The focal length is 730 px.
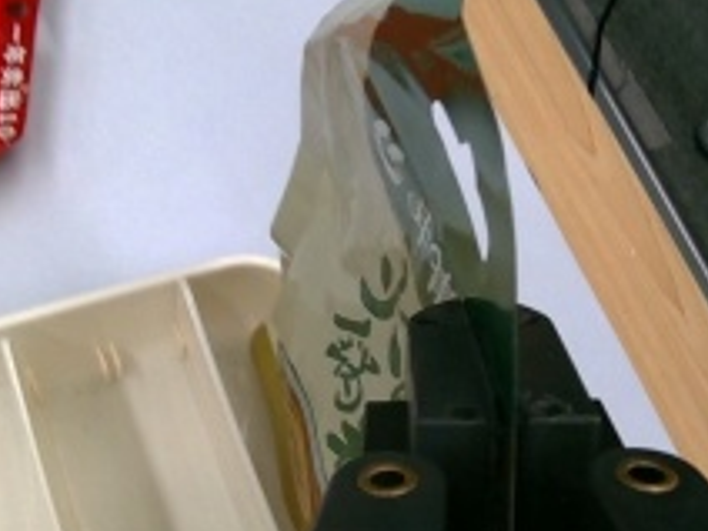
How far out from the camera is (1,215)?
267mm

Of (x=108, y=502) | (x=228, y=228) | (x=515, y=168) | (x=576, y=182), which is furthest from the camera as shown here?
(x=576, y=182)

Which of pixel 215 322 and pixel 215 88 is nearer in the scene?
pixel 215 322

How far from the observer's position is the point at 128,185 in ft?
0.930

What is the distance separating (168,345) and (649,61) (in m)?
1.344

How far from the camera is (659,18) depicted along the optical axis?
4.643ft

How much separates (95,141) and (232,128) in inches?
2.05

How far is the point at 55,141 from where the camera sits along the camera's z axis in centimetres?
28.3

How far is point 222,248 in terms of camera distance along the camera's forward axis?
0.928 ft

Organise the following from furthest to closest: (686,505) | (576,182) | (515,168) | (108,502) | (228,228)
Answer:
1. (576,182)
2. (515,168)
3. (228,228)
4. (108,502)
5. (686,505)

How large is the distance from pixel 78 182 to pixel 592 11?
1.317 m

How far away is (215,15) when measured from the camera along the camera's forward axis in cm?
32.3

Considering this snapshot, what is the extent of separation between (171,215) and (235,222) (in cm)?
2.4

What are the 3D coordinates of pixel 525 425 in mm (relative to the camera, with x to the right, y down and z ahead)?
(18, 17, 75)

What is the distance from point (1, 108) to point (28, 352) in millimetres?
99

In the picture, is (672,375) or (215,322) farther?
(672,375)

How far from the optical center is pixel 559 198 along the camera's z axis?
1.172 feet

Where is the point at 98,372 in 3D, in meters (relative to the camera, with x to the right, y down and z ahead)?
(-0.083, 0.036, 0.245)

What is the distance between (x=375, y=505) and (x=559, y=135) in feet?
1.107

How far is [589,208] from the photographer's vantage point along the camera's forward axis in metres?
0.360

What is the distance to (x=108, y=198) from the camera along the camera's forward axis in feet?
0.917

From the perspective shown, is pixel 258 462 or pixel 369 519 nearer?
pixel 369 519

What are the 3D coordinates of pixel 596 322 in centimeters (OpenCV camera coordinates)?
(10.7, 2.5, 31.3)
